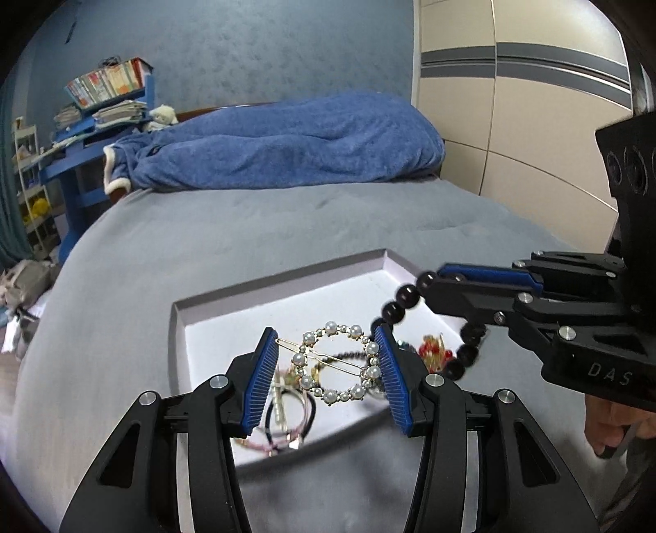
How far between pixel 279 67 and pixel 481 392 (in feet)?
6.081

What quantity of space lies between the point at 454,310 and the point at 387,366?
0.140 feet

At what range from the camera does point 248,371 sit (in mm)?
86

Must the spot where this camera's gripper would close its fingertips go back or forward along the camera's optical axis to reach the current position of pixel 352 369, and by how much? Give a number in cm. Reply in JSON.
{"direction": "forward", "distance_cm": 9.5}

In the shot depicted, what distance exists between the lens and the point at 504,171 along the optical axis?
1.120m

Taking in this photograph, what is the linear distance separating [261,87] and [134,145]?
0.983 m

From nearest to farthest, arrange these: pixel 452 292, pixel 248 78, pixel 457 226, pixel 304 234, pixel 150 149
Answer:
pixel 452 292, pixel 304 234, pixel 457 226, pixel 150 149, pixel 248 78

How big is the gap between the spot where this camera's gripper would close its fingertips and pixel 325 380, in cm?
10.6

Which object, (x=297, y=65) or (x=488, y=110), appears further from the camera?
(x=297, y=65)

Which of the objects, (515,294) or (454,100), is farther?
(454,100)

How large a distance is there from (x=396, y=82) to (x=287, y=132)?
51.82 inches

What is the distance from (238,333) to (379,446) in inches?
7.17

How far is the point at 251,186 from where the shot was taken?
823 millimetres

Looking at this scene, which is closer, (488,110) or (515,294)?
(515,294)

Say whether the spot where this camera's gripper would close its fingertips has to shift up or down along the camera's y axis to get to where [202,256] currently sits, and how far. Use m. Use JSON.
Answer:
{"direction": "up", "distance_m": 0.060}

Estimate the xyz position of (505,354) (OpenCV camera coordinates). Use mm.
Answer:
(209, 98, 232)

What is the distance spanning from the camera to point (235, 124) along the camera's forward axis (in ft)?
2.972

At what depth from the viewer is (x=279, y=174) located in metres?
0.844

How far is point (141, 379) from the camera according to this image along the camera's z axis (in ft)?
0.618

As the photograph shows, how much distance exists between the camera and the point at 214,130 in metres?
0.900

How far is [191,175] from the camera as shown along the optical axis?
0.751 meters

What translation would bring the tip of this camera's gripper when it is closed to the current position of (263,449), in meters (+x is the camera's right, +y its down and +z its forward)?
(-0.049, 0.101, 0.023)

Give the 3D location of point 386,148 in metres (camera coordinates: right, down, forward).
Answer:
(0.224, -0.477, 0.880)

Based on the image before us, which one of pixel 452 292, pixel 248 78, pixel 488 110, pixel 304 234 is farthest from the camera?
pixel 248 78

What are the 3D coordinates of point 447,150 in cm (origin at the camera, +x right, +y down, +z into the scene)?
(84.9, -86.0, 150.3)

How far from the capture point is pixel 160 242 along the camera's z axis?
1.431ft
